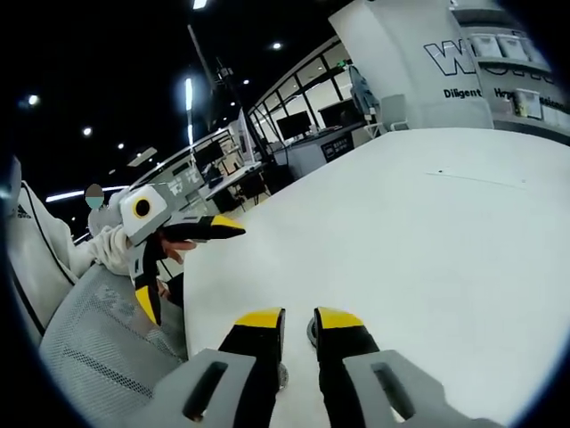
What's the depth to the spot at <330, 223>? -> 0.35 meters
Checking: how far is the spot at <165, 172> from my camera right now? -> 4.20 meters
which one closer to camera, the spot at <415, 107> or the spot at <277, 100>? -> The spot at <415, 107>
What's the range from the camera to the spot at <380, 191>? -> 0.37 meters
